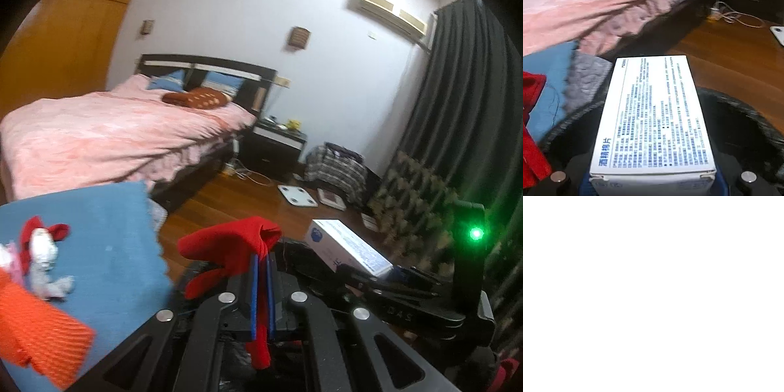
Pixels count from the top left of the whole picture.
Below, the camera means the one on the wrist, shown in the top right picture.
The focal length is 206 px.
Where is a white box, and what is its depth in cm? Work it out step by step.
Position in the image: (653, 115)
Edges: (598, 132), (706, 126)
Span in pixels = √((706 - 598)² + (132 - 126)²) = 108 px
Actual span ≈ 5.3 cm
Depth = focal length · actual span / span in pixels = 206 · 5.3 / 108 = 10.1 cm
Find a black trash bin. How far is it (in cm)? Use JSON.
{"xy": [753, 122], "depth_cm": 24.2}
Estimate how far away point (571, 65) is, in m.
0.45
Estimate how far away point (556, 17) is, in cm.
71.1
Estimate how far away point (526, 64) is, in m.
0.46
